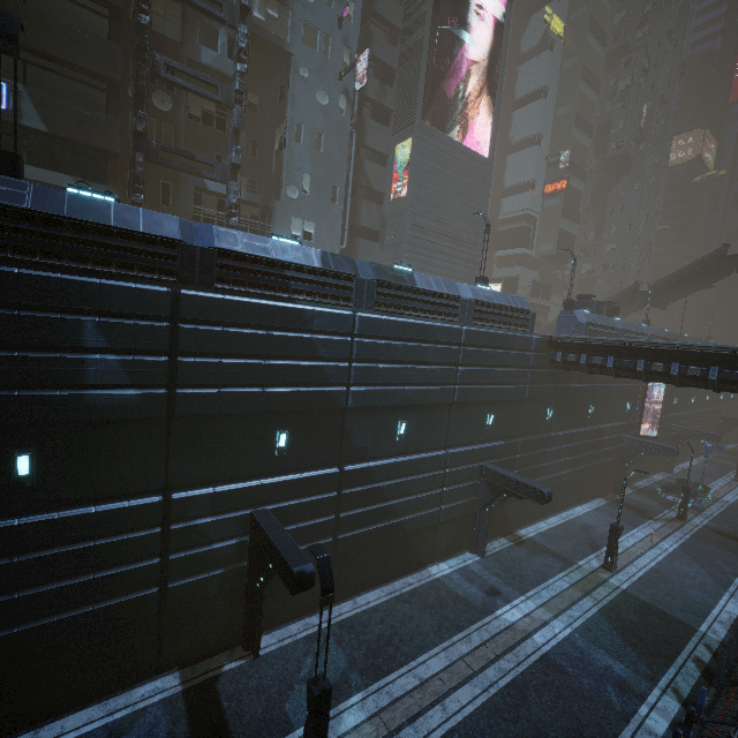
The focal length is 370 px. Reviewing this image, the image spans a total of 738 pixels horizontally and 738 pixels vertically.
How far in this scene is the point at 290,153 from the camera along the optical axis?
2402 cm

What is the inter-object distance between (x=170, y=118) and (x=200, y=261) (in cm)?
1511

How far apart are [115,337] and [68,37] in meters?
15.2

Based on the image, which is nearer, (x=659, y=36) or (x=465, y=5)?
(x=465, y=5)

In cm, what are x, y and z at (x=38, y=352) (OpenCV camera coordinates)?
(-788, -40, 880)

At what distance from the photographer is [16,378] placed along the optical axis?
8.58 m

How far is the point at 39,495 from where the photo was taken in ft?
30.5

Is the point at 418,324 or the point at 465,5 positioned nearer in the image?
the point at 418,324

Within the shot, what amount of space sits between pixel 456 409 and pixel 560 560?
10.5 meters

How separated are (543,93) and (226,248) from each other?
57905mm

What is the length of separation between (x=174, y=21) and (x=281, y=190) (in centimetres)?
946

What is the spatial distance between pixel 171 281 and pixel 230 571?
9.50 metres

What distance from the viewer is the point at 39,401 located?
29.1ft

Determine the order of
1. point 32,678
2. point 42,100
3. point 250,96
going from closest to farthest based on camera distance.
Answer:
point 32,678 < point 42,100 < point 250,96

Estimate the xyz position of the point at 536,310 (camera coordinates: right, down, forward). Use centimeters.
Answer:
(2504, -869, 5506)

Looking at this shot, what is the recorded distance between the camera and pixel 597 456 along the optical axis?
27.8 meters

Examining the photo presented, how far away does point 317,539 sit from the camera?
14156 millimetres

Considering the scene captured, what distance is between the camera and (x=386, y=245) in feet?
99.4

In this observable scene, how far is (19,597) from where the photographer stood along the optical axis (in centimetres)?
915

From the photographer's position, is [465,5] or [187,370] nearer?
[187,370]

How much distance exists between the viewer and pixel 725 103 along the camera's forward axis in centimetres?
7619

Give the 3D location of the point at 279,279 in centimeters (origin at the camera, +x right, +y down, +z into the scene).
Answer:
(-298, -298, 1230)

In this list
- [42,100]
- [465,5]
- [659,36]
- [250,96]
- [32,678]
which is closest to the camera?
[32,678]
